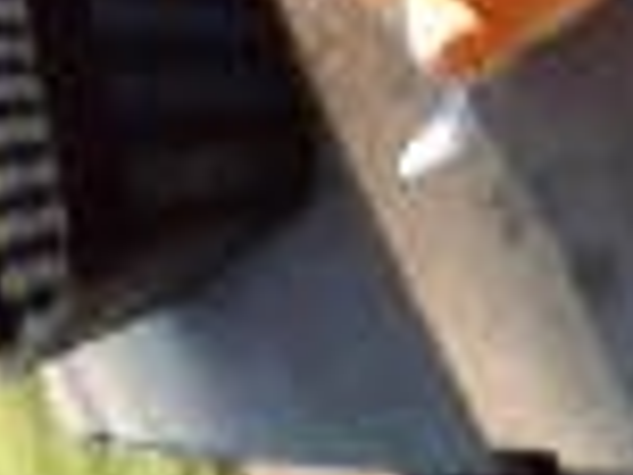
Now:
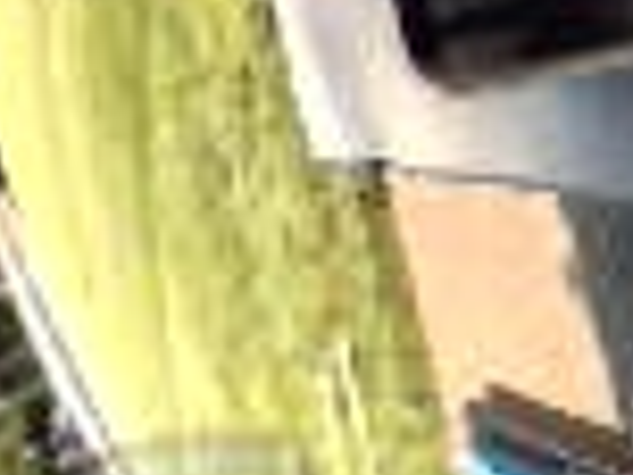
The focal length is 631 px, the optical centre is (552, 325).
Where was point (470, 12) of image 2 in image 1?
[52, 287]
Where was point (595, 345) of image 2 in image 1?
out of view
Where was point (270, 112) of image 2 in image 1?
hidden
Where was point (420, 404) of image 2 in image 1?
out of view
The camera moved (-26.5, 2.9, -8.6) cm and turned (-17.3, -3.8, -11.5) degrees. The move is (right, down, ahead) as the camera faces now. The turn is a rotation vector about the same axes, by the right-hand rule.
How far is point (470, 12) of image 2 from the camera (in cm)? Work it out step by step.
Match in image 1: (52, 287)
Lens distortion: too large to triangulate
Depth: about 47.6 cm
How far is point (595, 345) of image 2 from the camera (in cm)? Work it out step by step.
Match in image 1: out of view, so can't triangulate
Depth: about 147.3 cm
